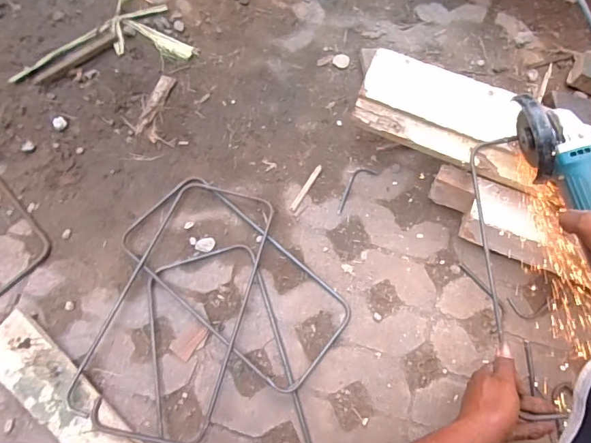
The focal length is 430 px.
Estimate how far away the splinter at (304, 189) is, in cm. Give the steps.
Endpoints: (321, 165), (291, 211)
Physical span ≈ 9.1 cm
Span in pixels = √((321 − 291)² + (211 − 165)²) = 55 px
Depth = focal length × physical span ÷ span in pixels = 430 × 9.1 ÷ 55 = 71.1 cm
